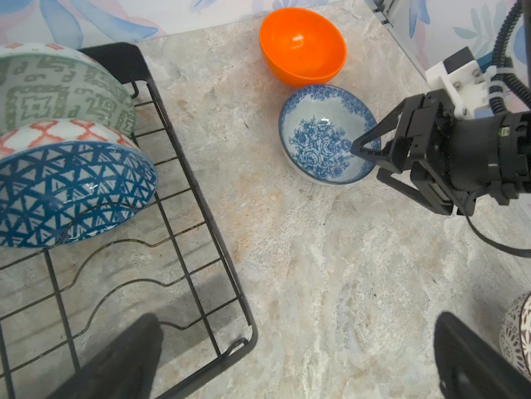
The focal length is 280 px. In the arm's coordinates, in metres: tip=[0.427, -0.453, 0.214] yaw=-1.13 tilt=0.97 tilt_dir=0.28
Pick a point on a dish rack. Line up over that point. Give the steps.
Dish rack: pixel (12, 316)
Spot straight below the gripper: (251, 329)
Error right in the picture: about -0.187 m
Error up in the picture: about 0.011 m
Picture right, in the arm's axes = (cos(yaw), sin(yaw)) = (cos(-1.13), sin(-1.13)) = (0.427, -0.904)
Picture up, in the arm's axes = (-sin(yaw), cos(yaw)) = (0.904, 0.427)
Move = error right * picture right + error up * picture up = -0.187 * (0.427, -0.904) + 0.011 * (0.904, 0.427) = (-0.070, 0.174) m
Goal = tip + move = (0.427, -0.453) + (-0.070, 0.174) = (0.357, -0.279) m
Length of the move = sqrt((-0.070)^2 + 0.174^2) = 0.188 m
Lined up to begin with (within 0.02 m)? 0.188 >= 0.02, so no
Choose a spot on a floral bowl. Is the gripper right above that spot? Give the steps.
Floral bowl: pixel (325, 118)
Spot straight below the gripper: (251, 329)
Error right in the picture: about 0.079 m
Error up in the picture: about 0.219 m
Picture right, in the arm's axes = (cos(yaw), sin(yaw)) = (cos(-1.13), sin(-1.13)) = (0.427, -0.904)
Picture up, in the arm's axes = (-sin(yaw), cos(yaw)) = (0.904, 0.427)
Move = error right * picture right + error up * picture up = 0.079 * (0.427, -0.904) + 0.219 * (0.904, 0.427) = (0.232, 0.022) m
Goal = tip + move = (0.427, -0.453) + (0.232, 0.022) = (0.659, -0.431) m
Length of the move = sqrt(0.232^2 + 0.022^2) = 0.233 m
Lined up (within 0.02 m)? 0.233 >= 0.02, so no
